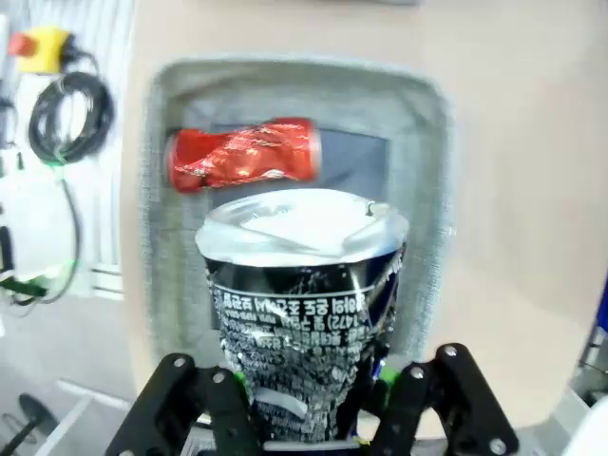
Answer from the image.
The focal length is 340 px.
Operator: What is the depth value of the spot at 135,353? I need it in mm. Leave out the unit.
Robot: 354
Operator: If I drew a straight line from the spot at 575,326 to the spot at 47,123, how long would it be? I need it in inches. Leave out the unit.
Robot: 31.8
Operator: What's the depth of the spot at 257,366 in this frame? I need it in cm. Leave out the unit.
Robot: 9.5
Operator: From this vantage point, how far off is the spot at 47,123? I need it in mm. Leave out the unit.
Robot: 406
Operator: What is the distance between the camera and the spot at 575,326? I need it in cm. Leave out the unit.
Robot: 33.6
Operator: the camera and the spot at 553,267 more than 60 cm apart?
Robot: Nope.
